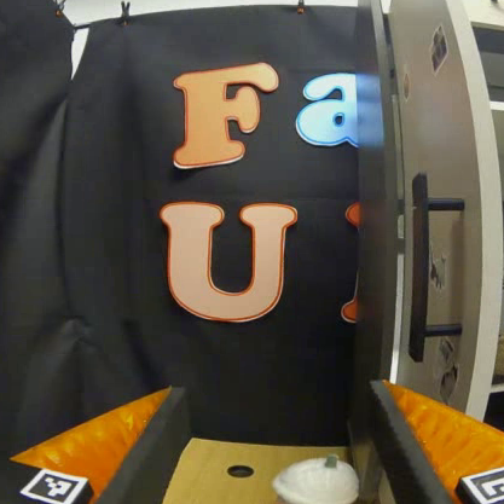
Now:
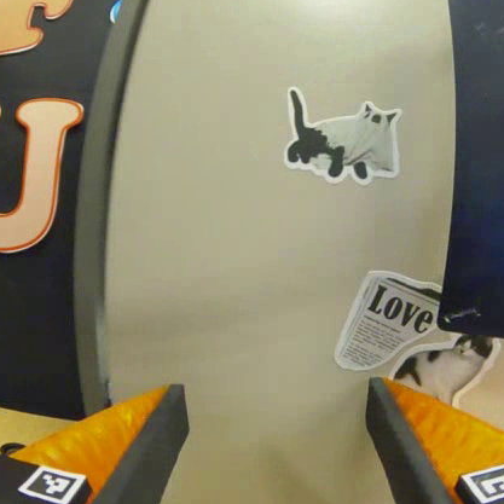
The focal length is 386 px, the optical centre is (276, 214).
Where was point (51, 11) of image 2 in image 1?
[244, 125]
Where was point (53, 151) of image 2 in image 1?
[277, 245]
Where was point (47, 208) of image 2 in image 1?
[275, 287]
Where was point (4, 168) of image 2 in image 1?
[234, 258]
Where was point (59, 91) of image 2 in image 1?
[273, 197]
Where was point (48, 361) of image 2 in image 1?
[271, 404]
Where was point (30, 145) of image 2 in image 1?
[256, 240]
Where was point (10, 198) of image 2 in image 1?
[241, 281]
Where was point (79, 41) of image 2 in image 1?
[276, 153]
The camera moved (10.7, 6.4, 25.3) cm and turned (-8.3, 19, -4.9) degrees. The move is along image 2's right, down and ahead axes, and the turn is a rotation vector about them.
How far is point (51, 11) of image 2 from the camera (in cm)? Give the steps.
Same point in image 1: (244, 125)
Lens distortion: too large to triangulate
Depth ≈ 58.7 cm
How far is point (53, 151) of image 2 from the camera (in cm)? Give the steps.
Same point in image 1: (277, 245)
Lens distortion: too large to triangulate
Depth ≈ 61.0 cm
